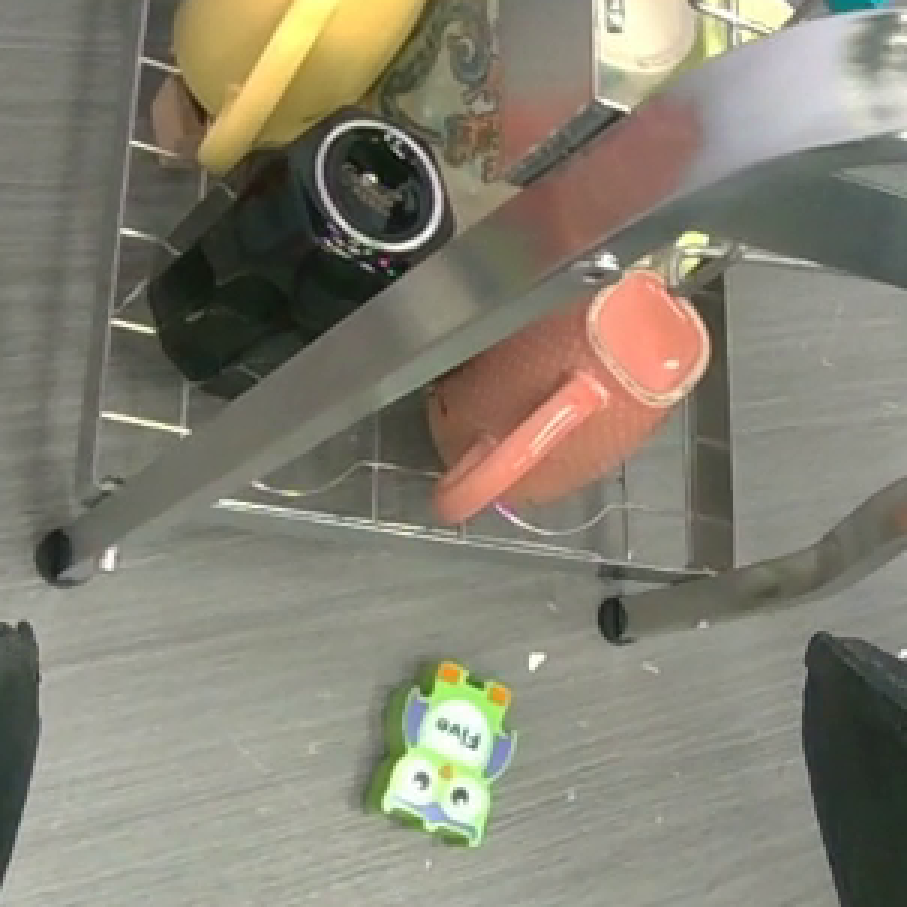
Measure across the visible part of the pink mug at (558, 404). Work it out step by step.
Real size ≈ 11.1 cm
Edges: (447, 466), (702, 325)
Size in the image = √((702 − 447)² + (466 − 325)²) = 291 px
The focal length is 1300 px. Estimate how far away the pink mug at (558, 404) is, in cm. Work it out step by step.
Depth = focal length × real size / size in the image = 1300 × 11.1 / 291 = 49.6 cm
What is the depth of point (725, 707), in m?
0.646
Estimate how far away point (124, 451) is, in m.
0.532
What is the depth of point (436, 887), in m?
0.553
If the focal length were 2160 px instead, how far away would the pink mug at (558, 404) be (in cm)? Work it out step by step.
Depth = focal length × real size / size in the image = 2160 × 11.1 / 291 = 82.4 cm
